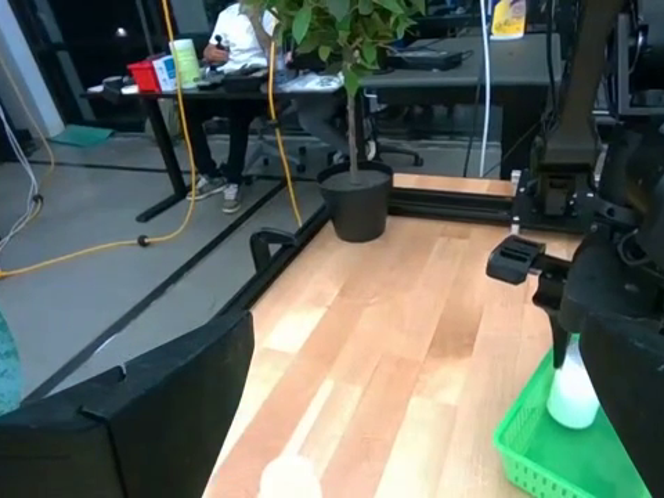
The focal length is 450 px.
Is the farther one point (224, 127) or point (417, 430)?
point (224, 127)

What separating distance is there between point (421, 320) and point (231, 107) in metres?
2.576

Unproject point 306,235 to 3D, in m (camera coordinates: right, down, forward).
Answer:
(-0.039, -0.021, 0.723)

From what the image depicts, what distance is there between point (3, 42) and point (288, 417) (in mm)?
5136

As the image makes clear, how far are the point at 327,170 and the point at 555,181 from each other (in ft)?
1.162

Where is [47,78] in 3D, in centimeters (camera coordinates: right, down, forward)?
(-277.3, -167.4, 458.5)

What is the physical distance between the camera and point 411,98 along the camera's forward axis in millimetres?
1066

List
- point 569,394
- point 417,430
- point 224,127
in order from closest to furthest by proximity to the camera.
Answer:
1. point 569,394
2. point 417,430
3. point 224,127

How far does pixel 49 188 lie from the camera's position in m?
3.647

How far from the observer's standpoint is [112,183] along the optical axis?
3.621 metres

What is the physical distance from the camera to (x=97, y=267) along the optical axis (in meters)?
2.533

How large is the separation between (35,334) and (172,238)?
33.86 inches

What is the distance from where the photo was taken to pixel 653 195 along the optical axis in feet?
0.676

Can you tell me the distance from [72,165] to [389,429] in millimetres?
4454

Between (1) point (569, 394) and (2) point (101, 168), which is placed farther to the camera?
(2) point (101, 168)

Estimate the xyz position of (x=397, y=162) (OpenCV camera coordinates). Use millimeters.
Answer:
(475, -618, 3187)

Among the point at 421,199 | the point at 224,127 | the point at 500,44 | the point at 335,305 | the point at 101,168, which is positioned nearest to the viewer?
the point at 335,305

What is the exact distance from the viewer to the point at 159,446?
70mm

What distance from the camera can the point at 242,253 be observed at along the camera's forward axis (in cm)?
248.1

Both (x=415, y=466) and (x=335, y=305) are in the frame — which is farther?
(x=335, y=305)

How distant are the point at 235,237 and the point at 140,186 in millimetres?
1301

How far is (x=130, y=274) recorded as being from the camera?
2.435 meters

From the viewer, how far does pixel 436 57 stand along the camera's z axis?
108.9 centimetres
